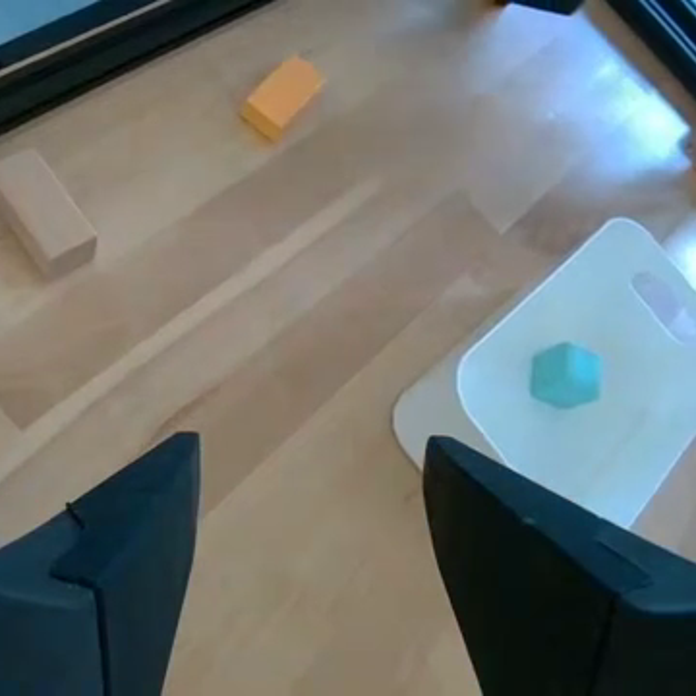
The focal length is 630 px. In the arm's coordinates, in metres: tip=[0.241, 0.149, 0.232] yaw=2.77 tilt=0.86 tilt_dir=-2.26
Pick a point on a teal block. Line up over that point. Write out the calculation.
Teal block: at (567, 368)
Going straight down, the gripper lands at: (116, 586)
Gap right in the image ≈ 0.266 m
Gap up in the image ≈ 0.137 m
Image right, in the arm's axes = (cos(yaw), sin(yaw)) = (cos(2.77), sin(2.77)) = (-0.932, 0.363)
Image up, in the arm's axes = (-sin(yaw), cos(yaw)) = (-0.363, -0.932)
Move = gap right × image right + gap up × image up = 0.266 × (-0.932, 0.363) + 0.137 × (-0.363, -0.932) = (-0.298, -0.031) m
New position = tip + move = (0.241, 0.149) + (-0.298, -0.031) = (-0.057, 0.118) m
Length of the move = √((-0.298)² + (-0.031)²) = 0.300 m
Lined up already (within 0.02 m)? 0.300 ≥ 0.02, so no
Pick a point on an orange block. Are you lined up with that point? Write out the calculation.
Orange block: at (292, 86)
Going straight down, the gripper lands at: (116, 586)
Gap right in the image ≈ 0.084 m
Gap up in the image ≈ 0.333 m
Image right, in the arm's axes = (cos(yaw), sin(yaw)) = (cos(2.77), sin(2.77)) = (-0.932, 0.363)
Image up, in the arm's axes = (-sin(yaw), cos(yaw)) = (-0.363, -0.932)
Move = gap right × image right + gap up × image up = 0.084 × (-0.932, 0.363) + 0.333 × (-0.363, -0.932) = (-0.199, -0.280) m
New position = tip + move = (0.241, 0.149) + (-0.199, -0.280) = (0.042, -0.131) m
Length of the move = √((-0.199)² + (-0.280)²) = 0.344 m
Lined up (within 0.02 m)? 0.344 ≥ 0.02, so no
